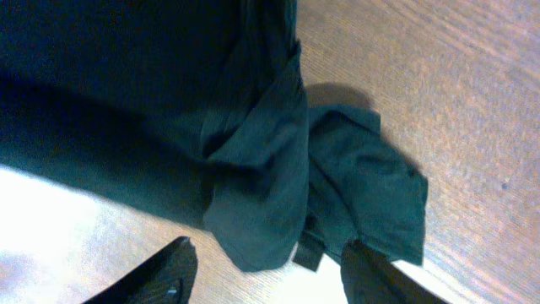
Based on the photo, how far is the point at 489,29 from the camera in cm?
21.3

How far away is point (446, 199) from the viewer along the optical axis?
223 mm

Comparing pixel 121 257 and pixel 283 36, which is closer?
pixel 283 36

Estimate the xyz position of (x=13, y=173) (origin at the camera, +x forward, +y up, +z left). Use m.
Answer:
(0.247, -0.020, 0.231)

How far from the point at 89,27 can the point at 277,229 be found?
22.4 centimetres

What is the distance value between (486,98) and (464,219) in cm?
9.9

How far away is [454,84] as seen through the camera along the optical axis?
0.713ft

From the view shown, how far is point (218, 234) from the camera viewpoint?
0.614ft

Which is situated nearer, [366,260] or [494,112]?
[366,260]

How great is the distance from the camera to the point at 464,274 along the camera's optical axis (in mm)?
225

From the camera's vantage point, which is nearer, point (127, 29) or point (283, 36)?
point (283, 36)

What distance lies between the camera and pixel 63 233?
0.809 feet

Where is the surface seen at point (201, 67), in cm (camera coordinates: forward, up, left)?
(22.4, 6.8, 5.4)

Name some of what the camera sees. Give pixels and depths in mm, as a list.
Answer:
- garment (262, 198): 179 mm

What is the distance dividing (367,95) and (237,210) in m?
0.138

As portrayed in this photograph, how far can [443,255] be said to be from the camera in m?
0.225

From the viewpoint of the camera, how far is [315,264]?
228mm

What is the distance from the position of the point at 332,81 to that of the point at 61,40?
0.228 meters
